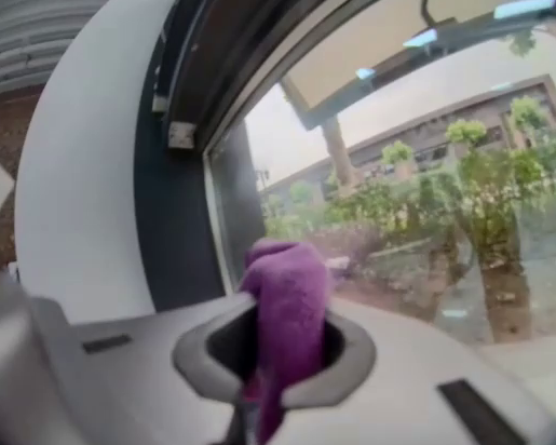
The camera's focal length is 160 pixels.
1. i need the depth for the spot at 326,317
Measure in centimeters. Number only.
7.4
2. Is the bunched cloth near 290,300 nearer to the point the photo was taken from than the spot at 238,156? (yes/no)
yes
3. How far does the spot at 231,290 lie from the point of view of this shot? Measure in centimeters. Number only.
26.5
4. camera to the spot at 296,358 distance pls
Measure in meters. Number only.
0.066
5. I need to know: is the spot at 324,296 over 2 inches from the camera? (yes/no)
yes
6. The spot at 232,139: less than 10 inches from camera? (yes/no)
yes
